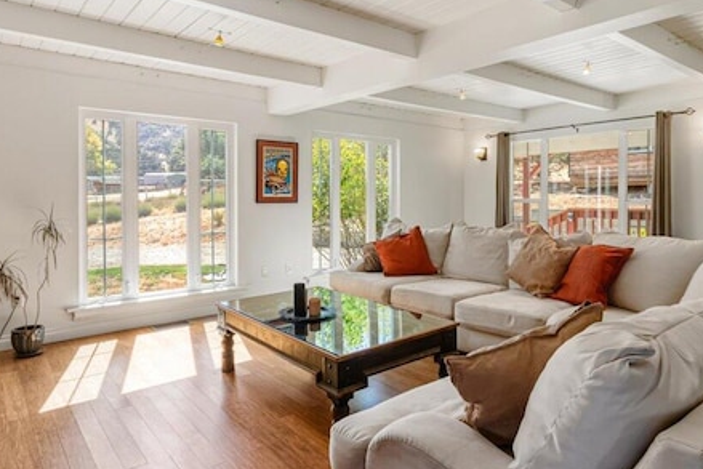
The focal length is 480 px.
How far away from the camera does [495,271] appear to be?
4.09 meters

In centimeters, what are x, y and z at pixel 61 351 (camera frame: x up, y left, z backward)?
(-93, 233, -398)

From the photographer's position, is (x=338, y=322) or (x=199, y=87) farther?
(x=199, y=87)

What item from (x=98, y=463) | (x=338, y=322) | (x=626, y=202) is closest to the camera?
(x=98, y=463)

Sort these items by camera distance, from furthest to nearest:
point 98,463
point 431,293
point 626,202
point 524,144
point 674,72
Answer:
point 524,144 > point 626,202 > point 674,72 > point 431,293 > point 98,463

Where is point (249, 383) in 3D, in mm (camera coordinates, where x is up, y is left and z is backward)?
(-982, 677, -3268)

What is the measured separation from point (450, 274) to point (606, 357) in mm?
3405

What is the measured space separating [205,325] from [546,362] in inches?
155

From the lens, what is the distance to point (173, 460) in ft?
7.79

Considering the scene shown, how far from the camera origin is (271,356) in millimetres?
3775

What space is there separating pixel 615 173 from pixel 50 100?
20.1 feet

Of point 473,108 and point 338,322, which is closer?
point 338,322

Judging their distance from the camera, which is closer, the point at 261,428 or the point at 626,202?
the point at 261,428

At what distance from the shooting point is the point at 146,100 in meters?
4.53

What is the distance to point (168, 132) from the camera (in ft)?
15.6

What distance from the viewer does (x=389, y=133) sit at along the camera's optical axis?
6501 mm

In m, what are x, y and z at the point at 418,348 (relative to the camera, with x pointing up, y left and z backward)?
(-0.65, -0.39, -2.79)

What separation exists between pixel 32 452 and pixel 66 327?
207 centimetres

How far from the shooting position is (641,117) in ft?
18.0

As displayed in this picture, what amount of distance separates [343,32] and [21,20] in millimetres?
2024

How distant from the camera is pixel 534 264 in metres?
3.50

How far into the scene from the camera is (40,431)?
2.66 meters

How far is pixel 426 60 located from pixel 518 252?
1.63 meters
